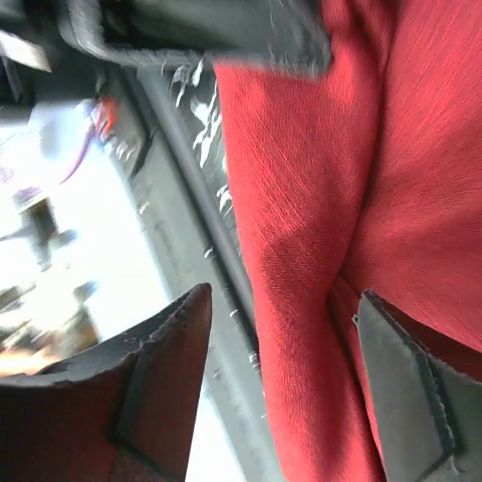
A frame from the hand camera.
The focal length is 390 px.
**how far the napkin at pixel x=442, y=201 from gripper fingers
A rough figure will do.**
7cm

